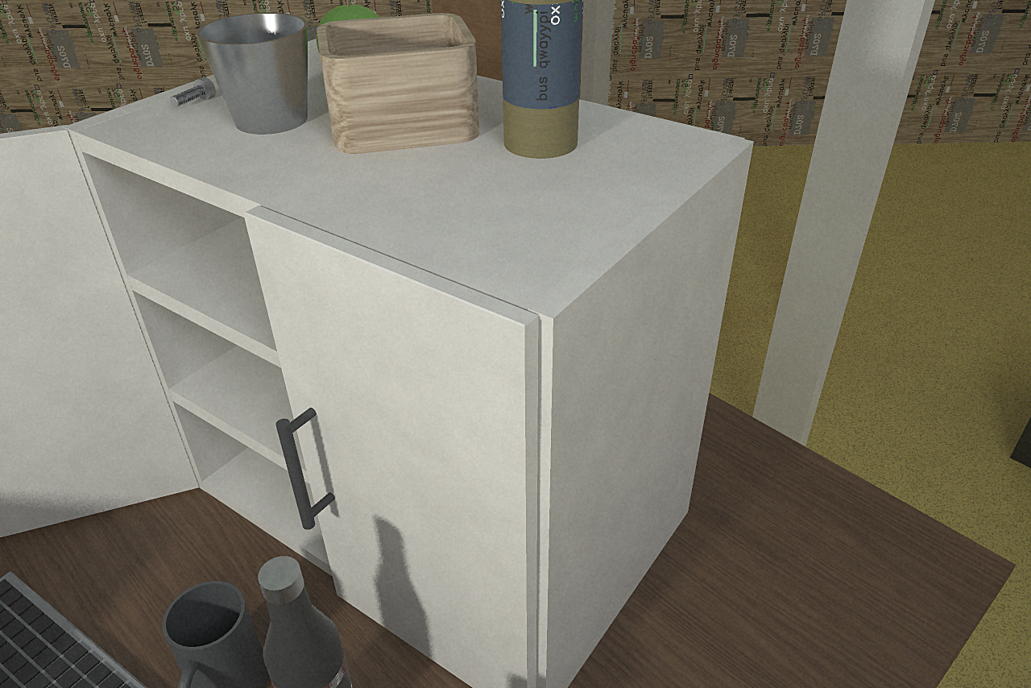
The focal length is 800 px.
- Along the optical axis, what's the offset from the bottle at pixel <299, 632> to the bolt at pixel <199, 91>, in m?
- roughly 0.120 meters
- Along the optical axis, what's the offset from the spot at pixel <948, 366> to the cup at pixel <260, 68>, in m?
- roughly -1.449 meters
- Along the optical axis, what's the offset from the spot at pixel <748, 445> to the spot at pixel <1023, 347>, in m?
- roughly 1.135 meters
